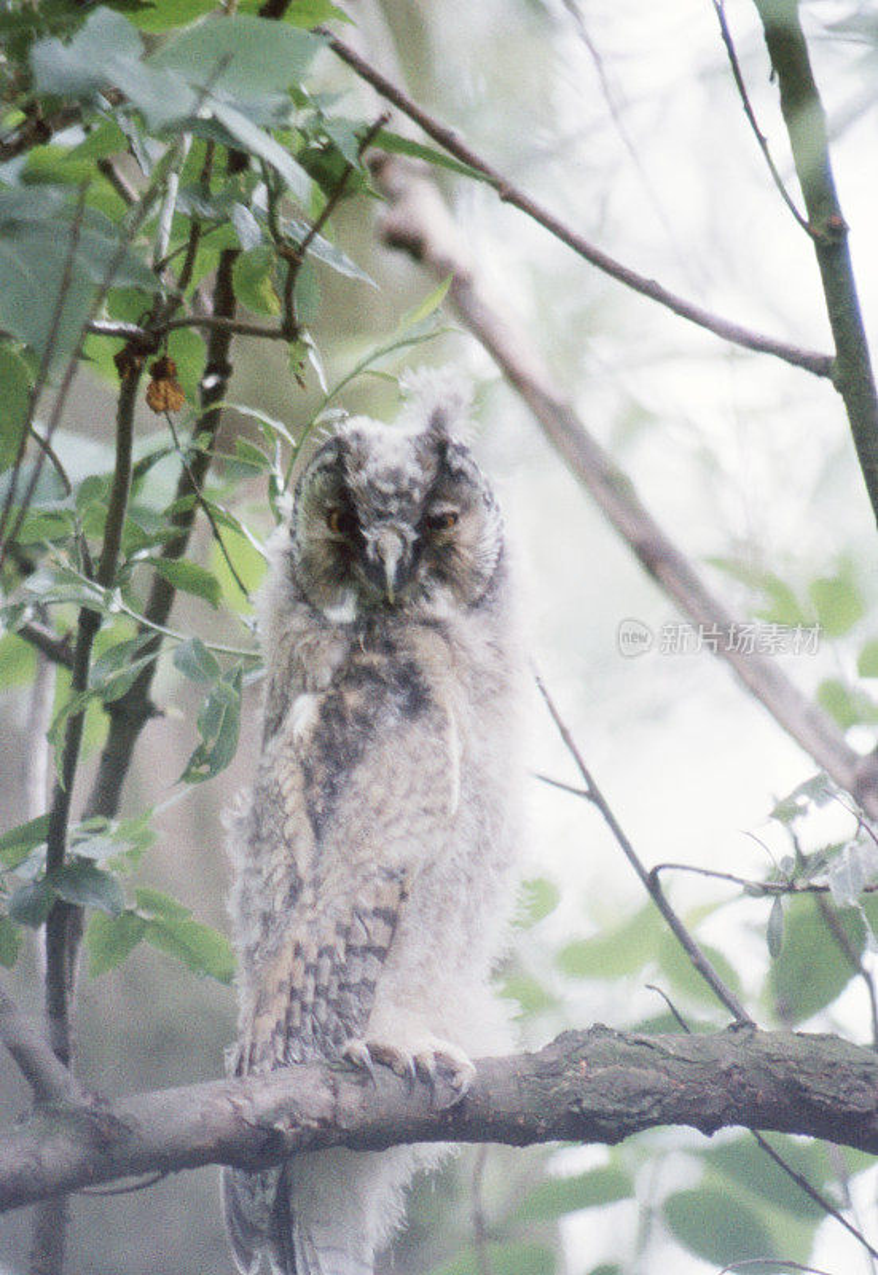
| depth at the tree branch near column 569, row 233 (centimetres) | 69 |
